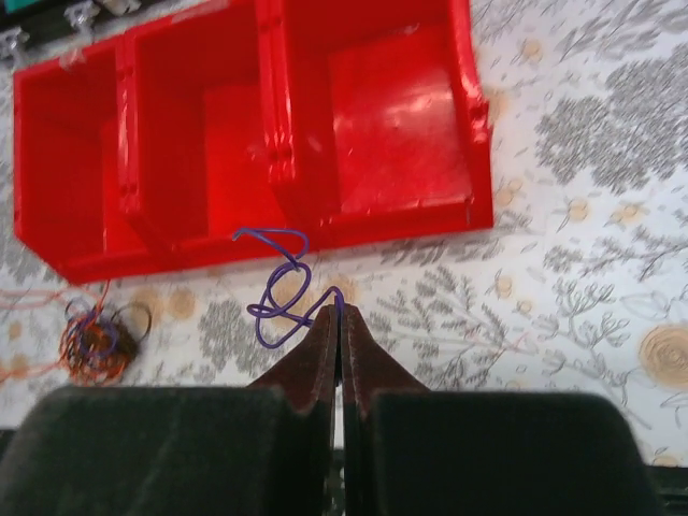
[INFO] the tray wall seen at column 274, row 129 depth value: 26.3 centimetres
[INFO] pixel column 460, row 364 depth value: 29.2 centimetres
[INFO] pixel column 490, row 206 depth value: 25.3 centimetres
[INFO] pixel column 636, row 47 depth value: 27.1 centimetres
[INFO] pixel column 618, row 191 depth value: 26.9 centimetres
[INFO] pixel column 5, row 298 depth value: 44.6 centimetres
